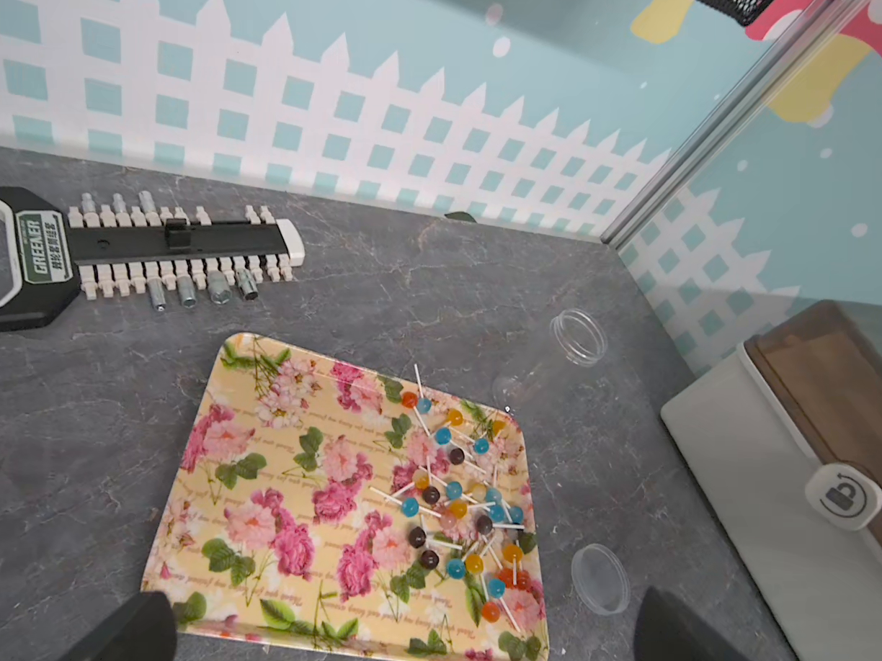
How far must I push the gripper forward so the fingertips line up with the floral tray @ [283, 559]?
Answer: Roughly 176 mm.
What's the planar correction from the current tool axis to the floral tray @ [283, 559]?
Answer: It's 80 mm to the left and 189 mm down in the gripper's frame.
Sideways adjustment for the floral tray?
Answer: It's 80 mm to the left.
